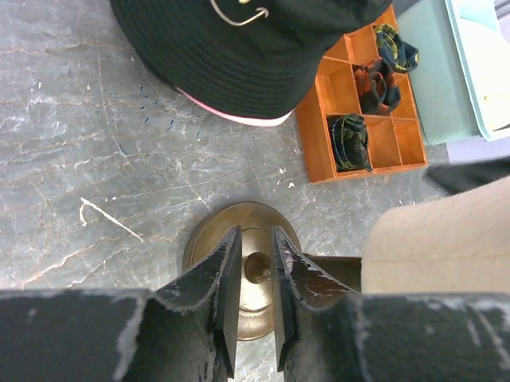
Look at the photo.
Operator: If you had to nudge the black brim at (170, 33) into the gripper's reach, which direction, left or right, in the camera frame would you nudge it?
A: left B: right
Robot: B
Operator: Which way, right or left, should you tell someone standing in front of the camera and facing it to turn so the black brim at (170, 33) is straight ahead?
A: right B: left
Robot: A
